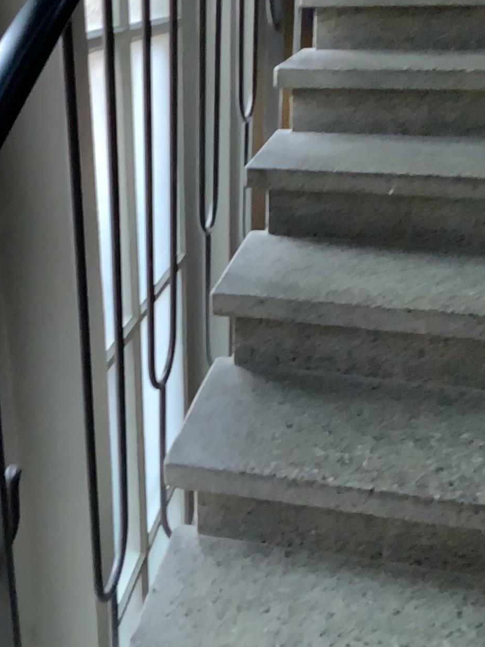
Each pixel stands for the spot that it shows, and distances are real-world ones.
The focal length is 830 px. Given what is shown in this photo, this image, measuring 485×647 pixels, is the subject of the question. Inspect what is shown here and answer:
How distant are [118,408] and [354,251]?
31.3 inches

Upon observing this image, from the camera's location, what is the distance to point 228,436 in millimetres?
1393

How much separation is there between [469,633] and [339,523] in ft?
0.80

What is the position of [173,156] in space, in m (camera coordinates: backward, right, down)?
(-1.41, -0.12, -0.29)

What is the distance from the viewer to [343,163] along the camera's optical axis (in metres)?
1.76

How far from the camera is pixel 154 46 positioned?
3.84 ft

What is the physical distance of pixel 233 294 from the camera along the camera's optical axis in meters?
1.59

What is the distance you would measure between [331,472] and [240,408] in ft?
0.77

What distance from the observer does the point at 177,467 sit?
136 cm

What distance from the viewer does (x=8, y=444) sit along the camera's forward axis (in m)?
1.68

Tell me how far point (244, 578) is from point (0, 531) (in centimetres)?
64

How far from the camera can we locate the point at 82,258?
4.94ft

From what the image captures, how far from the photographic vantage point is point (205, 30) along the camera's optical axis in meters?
1.45

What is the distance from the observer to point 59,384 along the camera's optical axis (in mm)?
1607

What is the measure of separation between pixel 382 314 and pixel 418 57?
80 cm

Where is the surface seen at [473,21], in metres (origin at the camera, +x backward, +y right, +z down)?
(-2.17, 0.61, -0.79)

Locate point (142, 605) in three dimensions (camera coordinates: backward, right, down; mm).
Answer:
(-1288, -153, 425)
